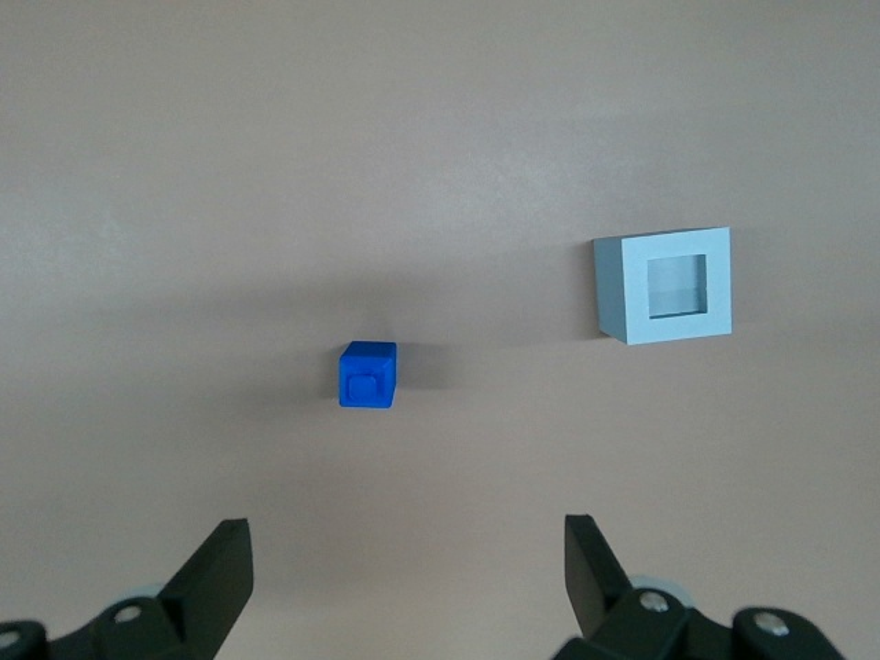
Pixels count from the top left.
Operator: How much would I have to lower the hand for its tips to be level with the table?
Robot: The drop is 374 millimeters.
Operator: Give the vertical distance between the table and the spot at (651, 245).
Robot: Its height is 79 millimeters.
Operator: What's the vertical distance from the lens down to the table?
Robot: It's 518 millimeters up.
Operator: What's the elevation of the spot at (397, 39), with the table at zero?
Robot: It's 0 millimeters up.
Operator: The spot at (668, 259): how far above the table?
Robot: It's 68 millimeters up.
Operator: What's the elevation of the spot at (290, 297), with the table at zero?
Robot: It's 0 millimeters up.
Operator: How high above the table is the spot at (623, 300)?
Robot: It's 74 millimeters up.
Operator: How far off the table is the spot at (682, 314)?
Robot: Its height is 72 millimeters.
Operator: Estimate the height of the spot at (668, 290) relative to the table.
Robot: Its height is 68 millimeters.
